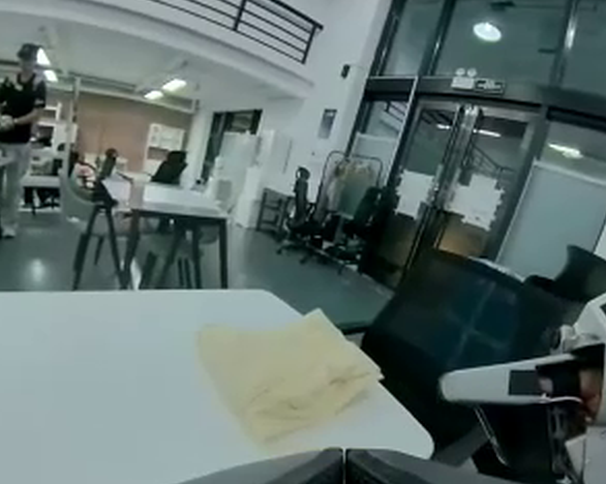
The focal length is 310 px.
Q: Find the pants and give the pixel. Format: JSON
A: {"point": [282, 371]}
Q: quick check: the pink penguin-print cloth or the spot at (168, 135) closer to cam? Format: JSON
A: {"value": null}
